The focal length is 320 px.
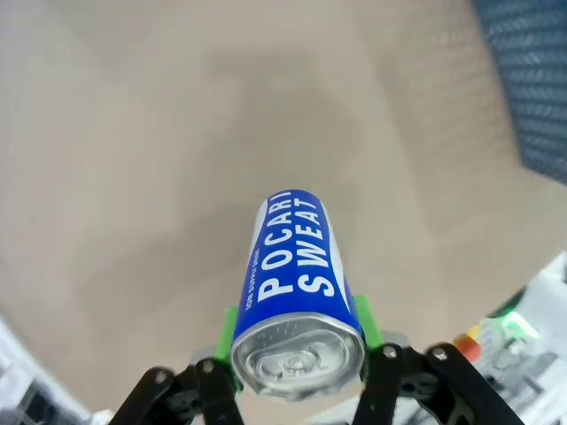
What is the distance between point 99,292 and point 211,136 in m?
0.18

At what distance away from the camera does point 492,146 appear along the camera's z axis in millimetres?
277

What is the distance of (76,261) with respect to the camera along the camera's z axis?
0.811 ft

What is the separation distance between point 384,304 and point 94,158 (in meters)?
0.30

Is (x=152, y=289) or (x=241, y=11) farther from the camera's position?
(x=152, y=289)

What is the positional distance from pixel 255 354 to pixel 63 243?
23.5 cm

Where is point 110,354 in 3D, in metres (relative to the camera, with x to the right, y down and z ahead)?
(-0.189, 0.132, 0.284)

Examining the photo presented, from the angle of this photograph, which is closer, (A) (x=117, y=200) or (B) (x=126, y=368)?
(A) (x=117, y=200)

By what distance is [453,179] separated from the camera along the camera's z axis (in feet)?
0.92

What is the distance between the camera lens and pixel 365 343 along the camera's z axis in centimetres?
11.1

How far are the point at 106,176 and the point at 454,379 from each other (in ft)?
0.87

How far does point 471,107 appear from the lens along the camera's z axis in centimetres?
26.0

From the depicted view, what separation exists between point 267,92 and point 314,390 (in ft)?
0.68

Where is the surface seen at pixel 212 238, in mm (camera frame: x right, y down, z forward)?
(-65, 8, 262)

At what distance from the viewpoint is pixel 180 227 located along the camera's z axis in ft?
0.84

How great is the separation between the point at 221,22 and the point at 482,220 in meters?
0.31

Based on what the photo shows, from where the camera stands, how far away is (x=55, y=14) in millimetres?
175

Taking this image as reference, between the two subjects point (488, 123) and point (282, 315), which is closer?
point (282, 315)

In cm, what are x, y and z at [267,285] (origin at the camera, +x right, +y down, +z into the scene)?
(-0.9, 2.2, 12.3)

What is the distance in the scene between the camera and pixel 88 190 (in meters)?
0.23

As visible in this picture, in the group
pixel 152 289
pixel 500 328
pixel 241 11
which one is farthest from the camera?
pixel 500 328

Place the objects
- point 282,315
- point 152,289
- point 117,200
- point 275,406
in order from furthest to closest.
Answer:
1. point 275,406
2. point 152,289
3. point 117,200
4. point 282,315

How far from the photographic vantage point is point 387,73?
24.1 centimetres
